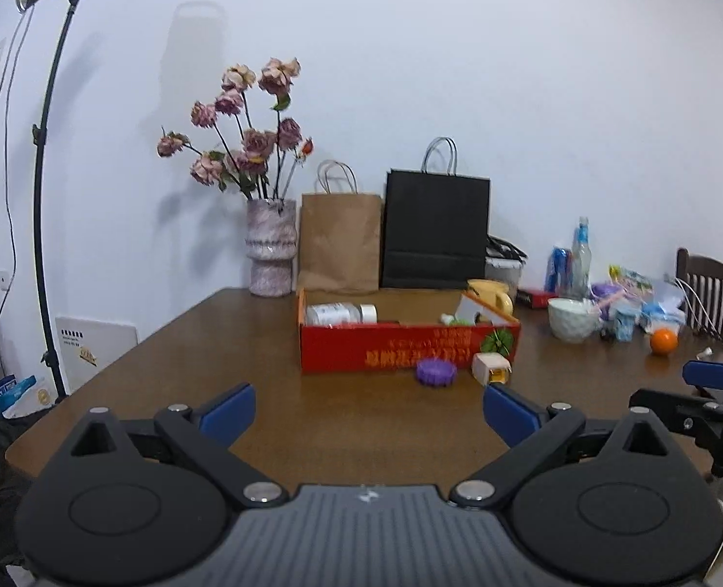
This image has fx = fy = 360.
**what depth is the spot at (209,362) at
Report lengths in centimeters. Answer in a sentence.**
The distance between the lens and the spot at (209,362) is 49.1cm.

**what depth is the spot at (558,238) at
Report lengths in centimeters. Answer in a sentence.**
The distance between the lens and the spot at (558,238) is 95.9cm.

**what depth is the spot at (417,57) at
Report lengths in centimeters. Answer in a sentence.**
The distance between the lens and the spot at (417,57) is 84.5cm.

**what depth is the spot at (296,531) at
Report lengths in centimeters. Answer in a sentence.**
The distance between the lens and the spot at (296,531) is 4.8cm.

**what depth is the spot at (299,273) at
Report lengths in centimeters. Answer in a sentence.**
The distance between the lens and the spot at (299,273) is 93.1cm.

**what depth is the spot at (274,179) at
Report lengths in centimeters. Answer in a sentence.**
The distance between the lens and the spot at (274,179) is 91.5cm.

